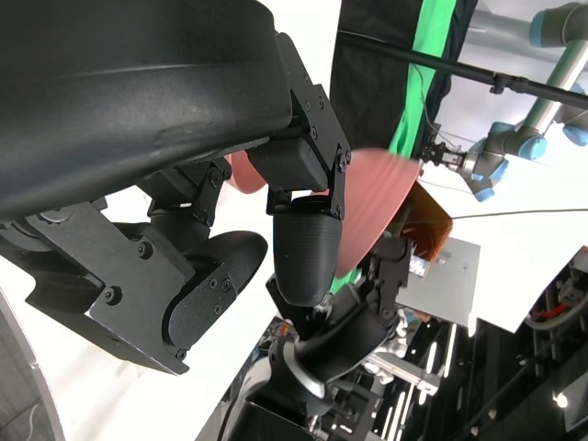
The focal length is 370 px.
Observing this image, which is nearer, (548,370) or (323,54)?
(323,54)

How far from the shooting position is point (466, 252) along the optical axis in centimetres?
172.2

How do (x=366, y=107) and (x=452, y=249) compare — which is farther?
(x=452, y=249)

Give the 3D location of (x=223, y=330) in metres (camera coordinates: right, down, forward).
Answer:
(-0.126, 0.185, 0.611)

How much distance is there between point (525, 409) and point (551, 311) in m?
1.123

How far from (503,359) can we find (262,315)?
4.719 meters

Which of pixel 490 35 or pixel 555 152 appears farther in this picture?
pixel 555 152

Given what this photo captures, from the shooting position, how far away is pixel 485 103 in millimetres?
1671

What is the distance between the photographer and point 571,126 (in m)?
1.450

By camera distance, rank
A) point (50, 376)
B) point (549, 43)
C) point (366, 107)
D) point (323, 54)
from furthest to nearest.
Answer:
1. point (549, 43)
2. point (366, 107)
3. point (323, 54)
4. point (50, 376)

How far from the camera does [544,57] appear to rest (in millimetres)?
1428

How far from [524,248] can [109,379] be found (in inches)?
89.88

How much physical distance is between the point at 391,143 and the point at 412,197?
1.407 ft

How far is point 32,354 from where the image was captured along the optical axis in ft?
0.849

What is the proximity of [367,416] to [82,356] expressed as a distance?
12.142 feet

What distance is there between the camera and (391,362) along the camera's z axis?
2.972 m

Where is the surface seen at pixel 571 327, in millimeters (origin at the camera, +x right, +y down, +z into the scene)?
(2863, 1129, 3795)

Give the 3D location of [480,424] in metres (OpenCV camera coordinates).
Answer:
(2.188, 2.462, 4.336)

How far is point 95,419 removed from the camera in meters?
0.354

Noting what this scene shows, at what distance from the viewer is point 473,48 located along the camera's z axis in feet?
5.003

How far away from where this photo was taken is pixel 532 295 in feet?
7.403

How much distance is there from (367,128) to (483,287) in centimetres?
191.5

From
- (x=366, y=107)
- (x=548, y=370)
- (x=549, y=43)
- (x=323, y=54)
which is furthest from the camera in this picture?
(x=548, y=370)
